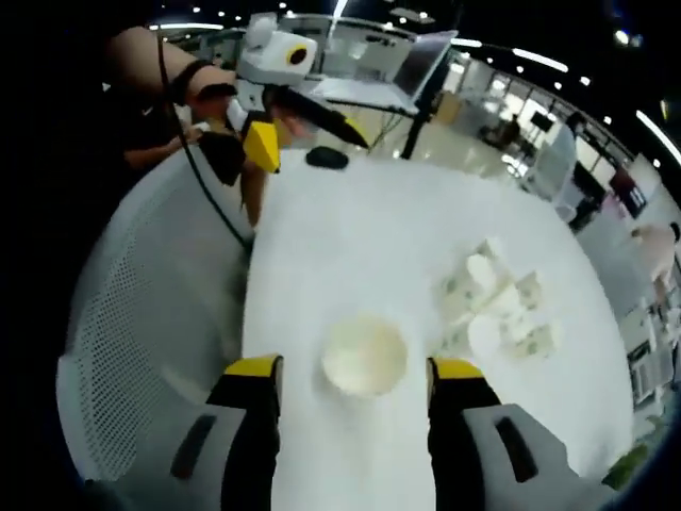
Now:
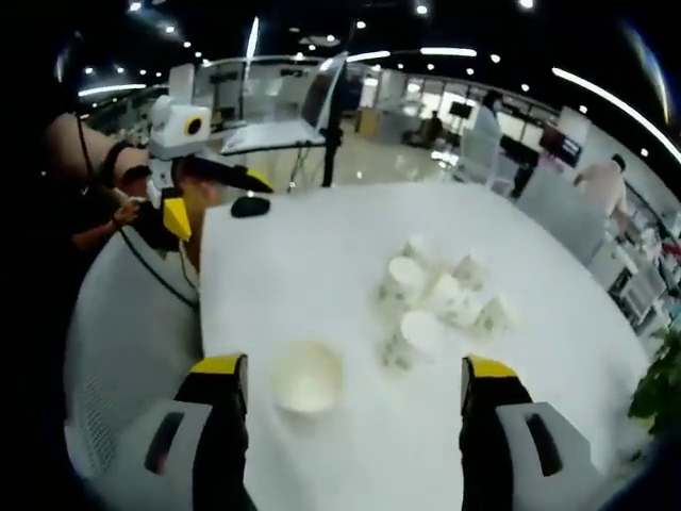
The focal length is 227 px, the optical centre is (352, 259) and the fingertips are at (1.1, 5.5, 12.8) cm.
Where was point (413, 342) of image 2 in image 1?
[473, 346]
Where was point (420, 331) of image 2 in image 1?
[482, 337]
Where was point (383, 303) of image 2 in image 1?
[449, 298]
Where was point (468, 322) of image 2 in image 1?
[513, 340]
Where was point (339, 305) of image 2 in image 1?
[404, 286]
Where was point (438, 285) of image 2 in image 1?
[502, 295]
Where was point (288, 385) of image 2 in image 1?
[344, 362]
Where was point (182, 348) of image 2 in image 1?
[222, 285]
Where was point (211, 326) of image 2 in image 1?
[263, 271]
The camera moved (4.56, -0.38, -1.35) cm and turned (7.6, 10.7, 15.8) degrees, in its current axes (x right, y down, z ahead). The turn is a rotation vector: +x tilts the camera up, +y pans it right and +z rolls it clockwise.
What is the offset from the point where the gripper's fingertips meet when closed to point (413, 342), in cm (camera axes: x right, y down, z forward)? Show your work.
In image 1: (473, 346)
Lens distortion: too large to triangulate
Depth by eye ≈ 21.0 cm
Right of the camera ≈ 6.1 cm
Down from the camera ≈ 8.3 cm
Offset = (right, down, depth) − fingertips = (6.1, 8.3, 21.0) − (1.1, 5.5, 12.8) = (5.0, 2.8, 8.2) cm
Between the fingers? no
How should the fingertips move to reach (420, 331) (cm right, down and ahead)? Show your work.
In image 1: (482, 337)
Lens distortion: too large to triangulate
Depth by eye ≈ 22.0 cm
Right of the camera ≈ 7.1 cm
Down from the camera ≈ 7.4 cm
Offset = (right, down, depth) − fingertips = (7.1, 7.4, 22.0) − (1.1, 5.5, 12.8) = (6.0, 1.9, 9.2) cm
Between the fingers? no
